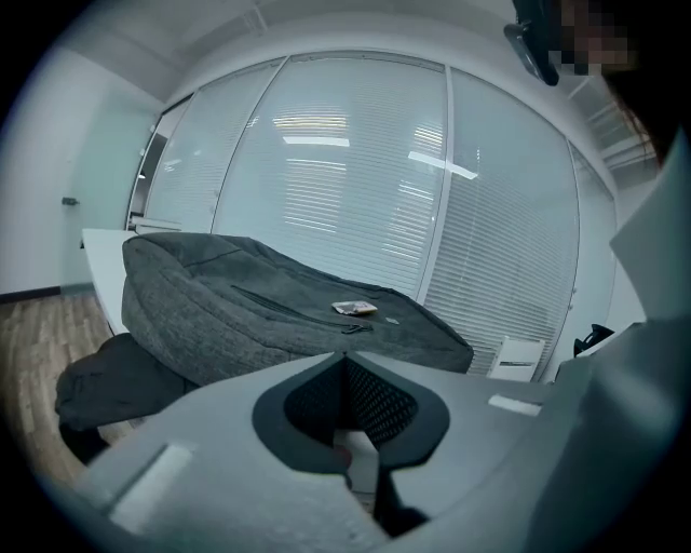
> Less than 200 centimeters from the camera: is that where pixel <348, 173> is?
Yes.
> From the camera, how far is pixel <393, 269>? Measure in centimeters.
65.9
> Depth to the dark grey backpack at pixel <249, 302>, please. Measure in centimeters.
14.5
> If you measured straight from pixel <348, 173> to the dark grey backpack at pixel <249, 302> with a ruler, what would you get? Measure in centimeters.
69.7
